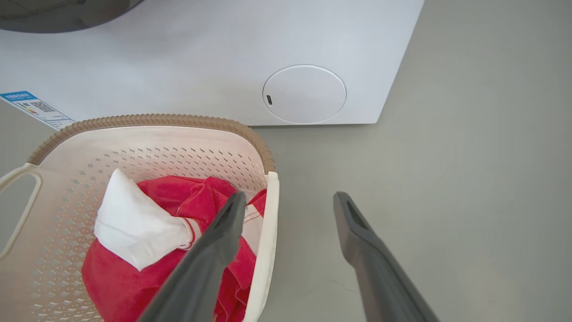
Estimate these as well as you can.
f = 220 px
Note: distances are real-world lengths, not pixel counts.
### Can you estimate how far the spot at pixel (41, 221) is from the spot at pixel (134, 258)? No need to be exact.
14 centimetres

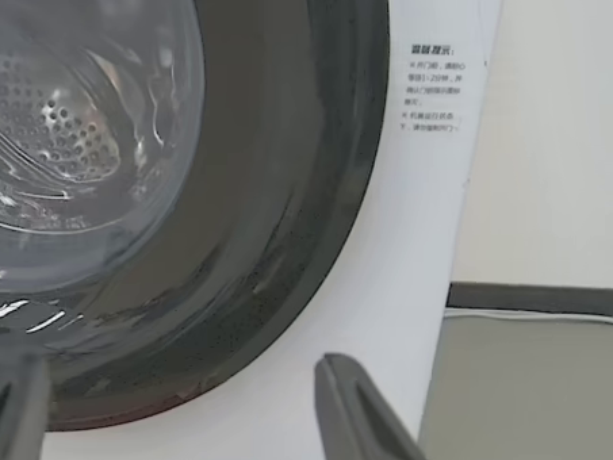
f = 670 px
### Can you estimate how far the spot at pixel (360, 15) is from the spot at pixel (420, 286)? No need to be exact.
18 centimetres

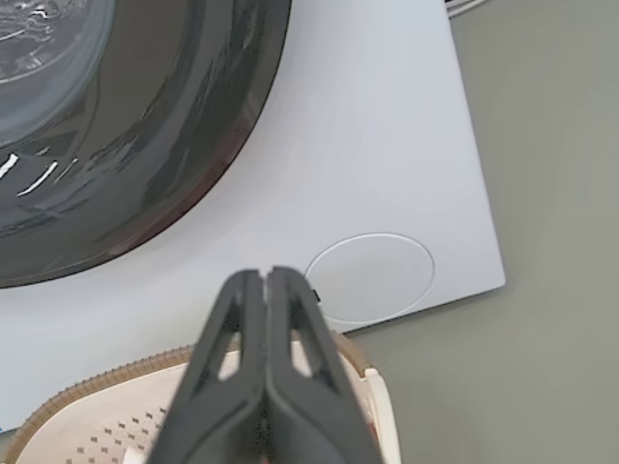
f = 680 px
### Can you estimate how far the spot at pixel (13, 391) is from the spot at pixel (28, 131)? No need to be exact.
32 centimetres

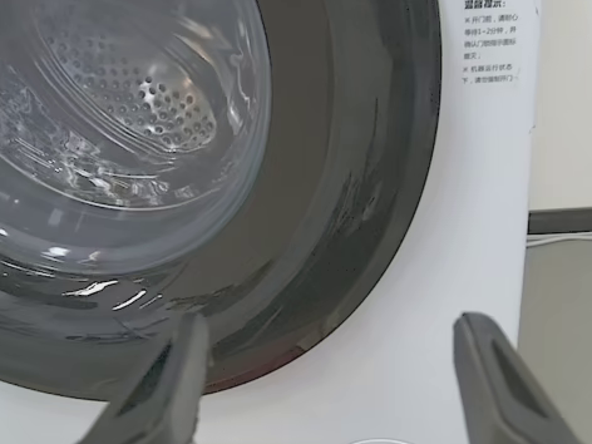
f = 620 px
### Can you estimate how far the spot at pixel (415, 265) is from the spot at pixel (266, 359)? No need to be exact.
13 centimetres

